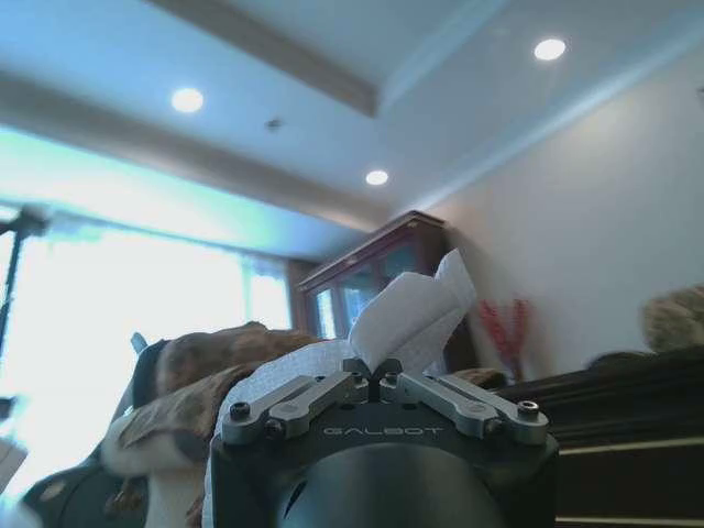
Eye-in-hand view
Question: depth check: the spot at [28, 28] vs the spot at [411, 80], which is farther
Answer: spot at [411, 80]

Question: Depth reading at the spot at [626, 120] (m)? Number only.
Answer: 2.67

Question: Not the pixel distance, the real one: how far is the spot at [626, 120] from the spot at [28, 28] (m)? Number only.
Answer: 3.38

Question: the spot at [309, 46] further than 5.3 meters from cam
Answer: no

